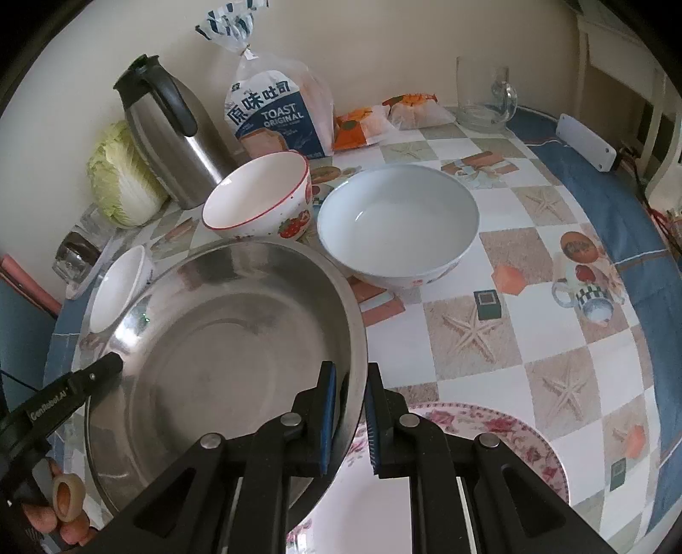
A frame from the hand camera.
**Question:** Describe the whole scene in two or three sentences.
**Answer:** A table with a checked, patterned cloth holds a large metal basin, several bowls and a plate with a pink floral rim. Along the wall behind them are a leafy vegetable, a metal jug, a bag of toast, small orange-and-clear packets and a glass mug. Black gripper jaws reach in from the bottom of the view, and some fingers show at the lower left.

**Question:** Quick one: depth of the floral plate near (503, 431)?
**Answer:** 0.118 m

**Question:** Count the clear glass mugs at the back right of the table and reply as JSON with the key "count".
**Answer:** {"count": 1}

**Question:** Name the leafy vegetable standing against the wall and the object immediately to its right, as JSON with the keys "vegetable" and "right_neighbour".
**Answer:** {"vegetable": "cabbage", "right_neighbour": "metal jug with a black handle"}

